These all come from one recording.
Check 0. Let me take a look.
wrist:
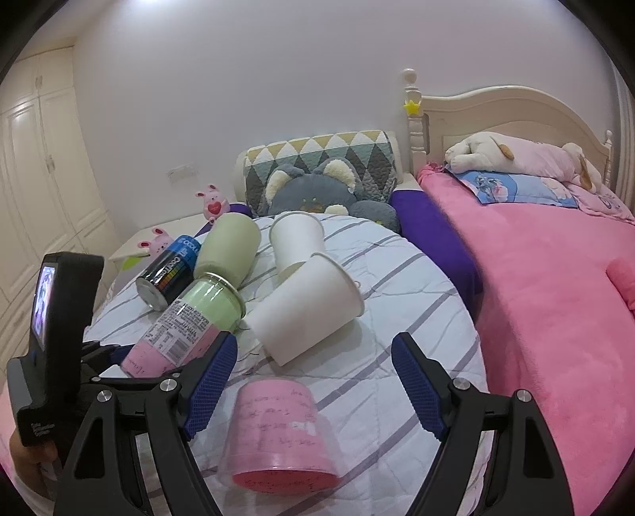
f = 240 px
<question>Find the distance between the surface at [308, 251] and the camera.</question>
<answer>Around 25.7 centimeters.</answer>
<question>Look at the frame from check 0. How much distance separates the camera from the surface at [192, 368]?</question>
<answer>Around 8.3 centimeters.</answer>
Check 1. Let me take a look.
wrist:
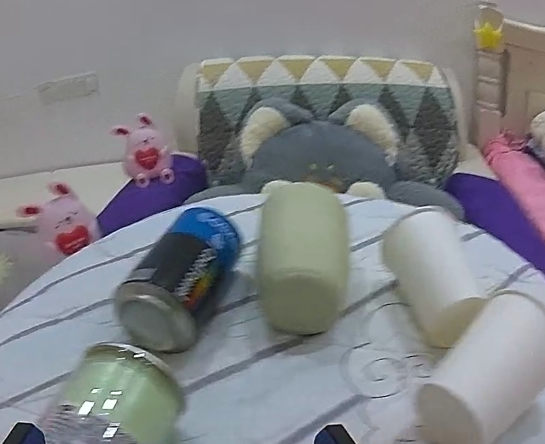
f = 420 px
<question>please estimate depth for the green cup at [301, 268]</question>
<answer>Around 27.9 centimeters.</answer>
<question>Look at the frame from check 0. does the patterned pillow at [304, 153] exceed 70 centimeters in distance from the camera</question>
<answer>Yes.</answer>
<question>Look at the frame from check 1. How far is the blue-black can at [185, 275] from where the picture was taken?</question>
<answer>Around 27.9 centimeters.</answer>
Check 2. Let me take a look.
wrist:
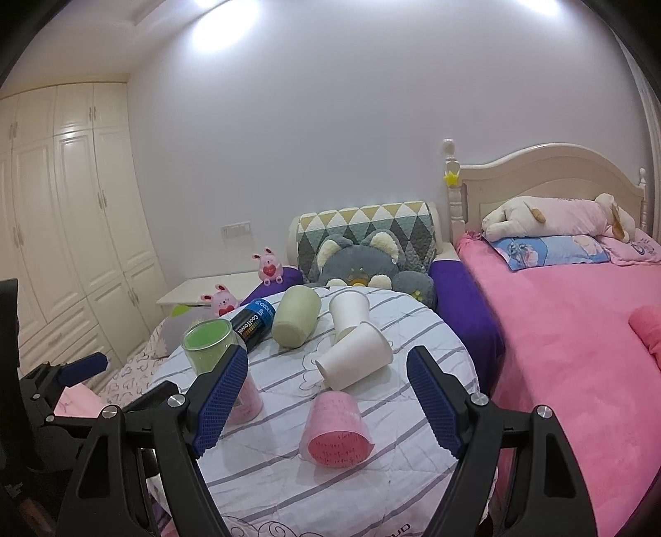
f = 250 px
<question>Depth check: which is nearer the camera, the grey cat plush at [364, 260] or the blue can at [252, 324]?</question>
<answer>The blue can.</answer>
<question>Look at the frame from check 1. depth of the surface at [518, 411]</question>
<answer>Around 19.6 centimeters.</answer>
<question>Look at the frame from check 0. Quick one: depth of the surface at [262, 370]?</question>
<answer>Around 20.4 centimeters.</answer>
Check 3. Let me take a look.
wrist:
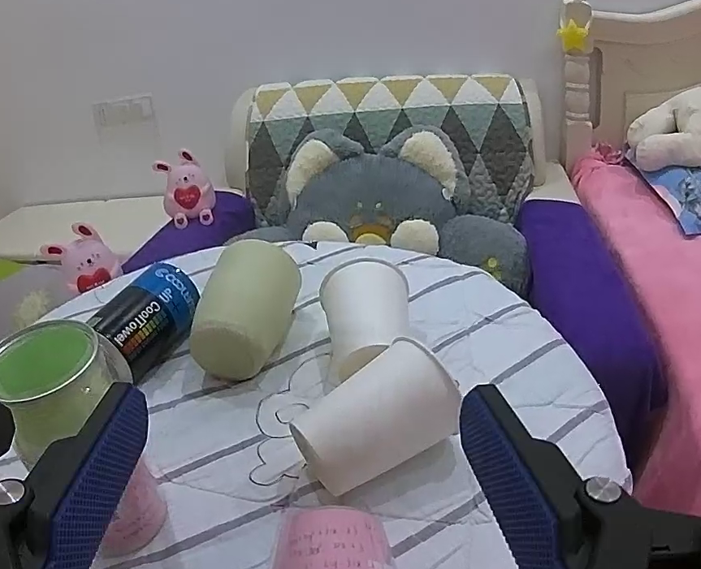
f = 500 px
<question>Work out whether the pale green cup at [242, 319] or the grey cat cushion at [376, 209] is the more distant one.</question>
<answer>The grey cat cushion.</answer>
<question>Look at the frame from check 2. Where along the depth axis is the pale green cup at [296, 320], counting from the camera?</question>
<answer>Around 41.8 centimeters.</answer>
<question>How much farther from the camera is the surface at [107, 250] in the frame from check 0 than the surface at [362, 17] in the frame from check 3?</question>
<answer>34.3 centimeters.</answer>
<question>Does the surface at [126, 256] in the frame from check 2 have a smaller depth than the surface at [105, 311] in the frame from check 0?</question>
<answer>No.</answer>
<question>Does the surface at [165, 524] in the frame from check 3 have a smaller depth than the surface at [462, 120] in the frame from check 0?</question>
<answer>Yes.</answer>
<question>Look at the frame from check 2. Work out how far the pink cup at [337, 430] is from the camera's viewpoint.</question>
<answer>Around 20.0 centimeters.</answer>
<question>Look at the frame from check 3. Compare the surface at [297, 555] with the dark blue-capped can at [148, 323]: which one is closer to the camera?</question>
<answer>The surface at [297, 555].</answer>
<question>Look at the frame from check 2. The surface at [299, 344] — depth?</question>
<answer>Around 42.3 centimeters.</answer>
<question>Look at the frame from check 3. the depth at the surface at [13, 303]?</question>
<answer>Around 106.7 centimeters.</answer>
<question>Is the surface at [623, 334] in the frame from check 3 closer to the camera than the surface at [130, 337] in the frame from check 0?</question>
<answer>No.</answer>
